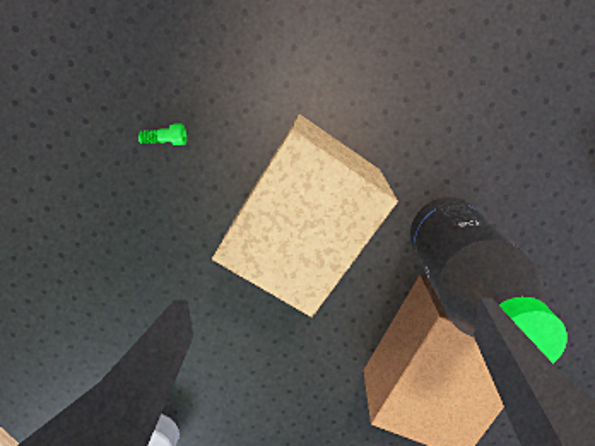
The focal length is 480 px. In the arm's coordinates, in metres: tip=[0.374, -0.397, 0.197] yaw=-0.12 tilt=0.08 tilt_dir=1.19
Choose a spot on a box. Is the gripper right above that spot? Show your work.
Box: at (306, 217)
Where the gripper would land: (328, 213)
Gap right in the image: about -0.011 m
Gap up in the image: about -0.002 m
Image right, in the arm's axes = (cos(yaw), sin(yaw)) = (cos(-0.12), sin(-0.12)) = (0.993, -0.120)
Image up, in the arm's axes = (-sin(yaw), cos(yaw)) = (0.120, 0.993)
Move = gap right * image right + gap up * image up = -0.011 * (0.993, -0.120) + (-0.002) * (0.120, 0.993) = (-0.011, -0.001) m
Goal = tip + move = (0.374, -0.397) + (-0.011, -0.001) = (0.363, -0.398) m
Distance to move = sqrt((-0.011)^2 + (-0.001)^2) = 0.011 m
Lined up (within 0.02 m)? 0.011 < 0.02, so yes
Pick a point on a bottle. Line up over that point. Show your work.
Bottle: at (483, 270)
Where the gripper would land: (328, 213)
Gap right in the image: about 0.071 m
Gap up in the image: about -0.020 m
Image right, in the arm's axes = (cos(yaw), sin(yaw)) = (cos(-0.12), sin(-0.12)) = (0.993, -0.120)
Image up, in the arm's axes = (-sin(yaw), cos(yaw)) = (0.120, 0.993)
Move = gap right * image right + gap up * image up = 0.071 * (0.993, -0.120) + (-0.020) * (0.120, 0.993) = (0.068, -0.028) m
Goal = tip + move = (0.374, -0.397) + (0.068, -0.028) = (0.442, -0.425) m
Distance to move = sqrt(0.068^2 + (-0.028)^2) = 0.074 m
Lined up before the move (within 0.02 m)? 0.074 >= 0.02, so no
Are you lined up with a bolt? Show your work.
Bolt: at (164, 135)
Where the gripper would land: (328, 213)
Gap right in the image: about -0.098 m
Gap up in the image: about 0.029 m
Image right, in the arm's axes = (cos(yaw), sin(yaw)) = (cos(-0.12), sin(-0.12)) = (0.993, -0.120)
Image up, in the arm's axes = (-sin(yaw), cos(yaw)) = (0.120, 0.993)
Move = gap right * image right + gap up * image up = -0.098 * (0.993, -0.120) + 0.029 * (0.120, 0.993) = (-0.094, 0.041) m
Goal = tip + move = (0.374, -0.397) + (-0.094, 0.041) = (0.280, -0.356) m
Distance to move = sqrt((-0.094)^2 + 0.041^2) = 0.103 m
Lined up (within 0.02 m)? 0.103 >= 0.02, so no
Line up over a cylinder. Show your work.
Cylinder: at (161, 443)
Where the gripper would land: (328, 213)
Gap right in the image: about -0.129 m
Gap up in the image: about -0.200 m
Image right, in the arm's axes = (cos(yaw), sin(yaw)) = (cos(-0.12), sin(-0.12)) = (0.993, -0.120)
Image up, in the arm's axes = (-sin(yaw), cos(yaw)) = (0.120, 0.993)
Move = gap right * image right + gap up * image up = -0.129 * (0.993, -0.120) + (-0.200) * (0.120, 0.993) = (-0.152, -0.183) m
Goal = tip + move = (0.374, -0.397) + (-0.152, -0.183) = (0.222, -0.580) m
Distance to move = sqrt((-0.152)^2 + (-0.183)^2) = 0.238 m
Lined up before the move (within 0.02 m)? 0.238 >= 0.02, so no
